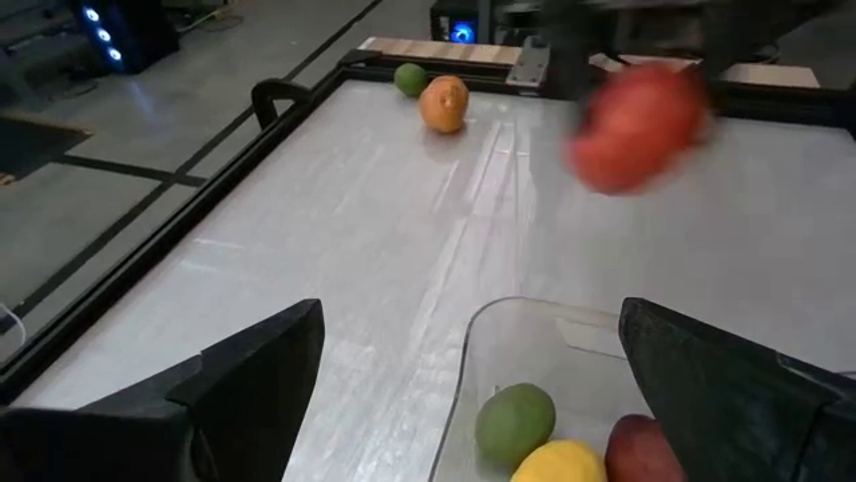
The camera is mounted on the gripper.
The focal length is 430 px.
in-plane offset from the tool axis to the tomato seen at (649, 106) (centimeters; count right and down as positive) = +10.1, -4.7
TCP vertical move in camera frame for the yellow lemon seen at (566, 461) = down
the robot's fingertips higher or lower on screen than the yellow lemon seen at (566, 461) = higher
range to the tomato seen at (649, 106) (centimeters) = 22.2
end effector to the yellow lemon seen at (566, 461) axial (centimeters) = 9.4
